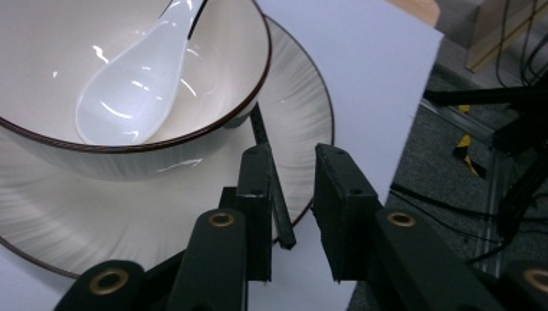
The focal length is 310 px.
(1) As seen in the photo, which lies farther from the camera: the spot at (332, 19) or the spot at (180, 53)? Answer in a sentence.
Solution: From the camera's viewpoint, the farther of the spot at (332, 19) and the spot at (180, 53) is the spot at (332, 19).
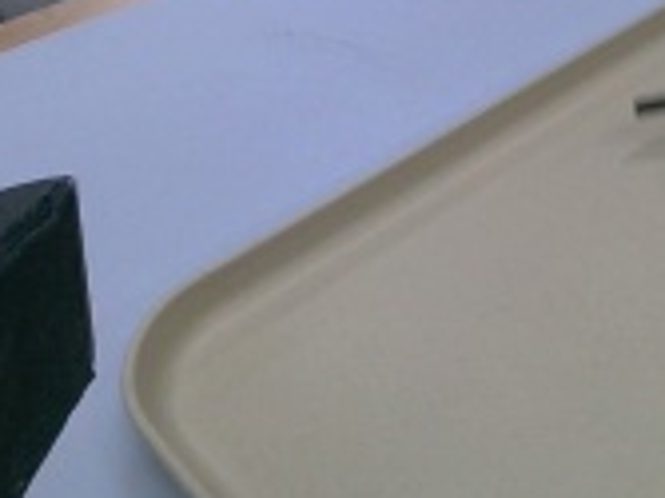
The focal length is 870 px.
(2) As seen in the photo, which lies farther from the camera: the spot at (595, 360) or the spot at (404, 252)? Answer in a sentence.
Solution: From the camera's viewpoint, the farther of the spot at (595, 360) and the spot at (404, 252) is the spot at (404, 252).
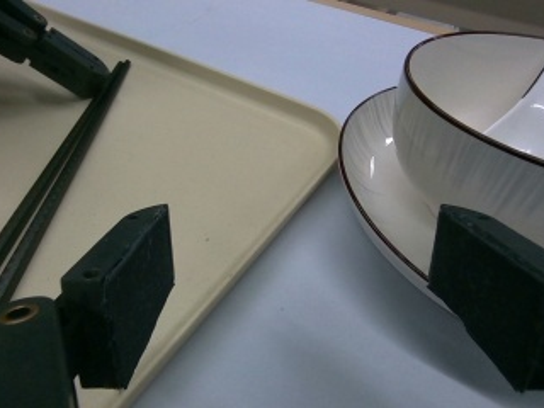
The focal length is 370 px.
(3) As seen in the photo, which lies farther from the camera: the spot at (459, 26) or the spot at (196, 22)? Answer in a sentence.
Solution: From the camera's viewpoint, the farther of the spot at (459, 26) and the spot at (196, 22) is the spot at (459, 26).
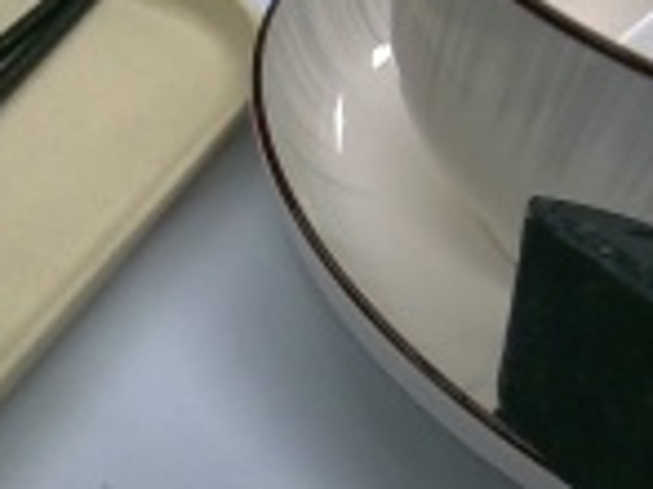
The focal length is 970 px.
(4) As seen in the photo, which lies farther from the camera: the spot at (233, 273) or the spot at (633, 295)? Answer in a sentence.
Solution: From the camera's viewpoint, the farther of the spot at (233, 273) and the spot at (633, 295) is the spot at (233, 273).
